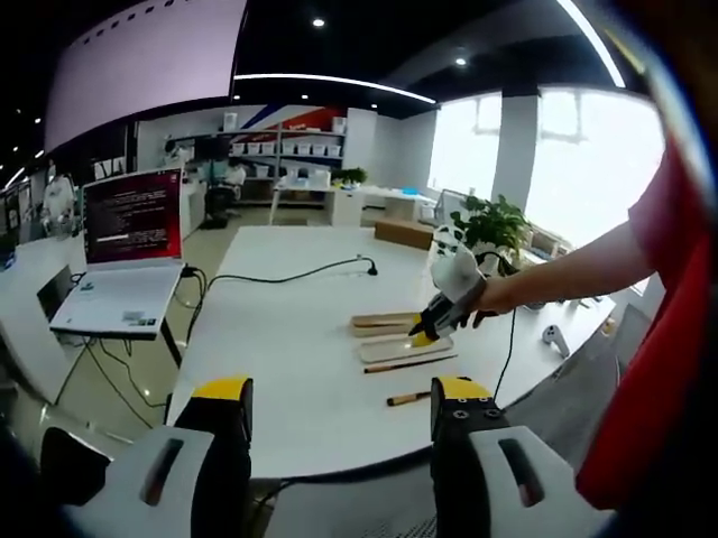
### Guess how far the point at (403, 111) is from the lens. (in m) Use a full sentence.
The photo places the point at (403, 111) at a depth of 4.96 m.

### Along the optical axis, what's the offset from the point at (426, 418) to the point at (245, 223), in m? Use a full sentence.
The point at (245, 223) is farther from the camera than the point at (426, 418) by 3.53 m.

### Depth of the point at (314, 242) from the viewer, in m? Use a full sentence.
The depth of the point at (314, 242) is 1.06 m.

### What's the z-distance of the point at (431, 154) from the camera, in m? Use a full sentence.
The photo places the point at (431, 154) at a depth of 4.30 m.

### Please compare the point at (263, 183) and the point at (255, 223) and say which is nearer to the camera. Use a full sentence.
Of the point at (263, 183) and the point at (255, 223), the one in front from the camera's view is the point at (255, 223).

### How far is the point at (255, 223) away from the point at (245, 223), in m? Use a full sentence.
Measured point to point, the point at (255, 223) and the point at (245, 223) are 0.20 m apart.

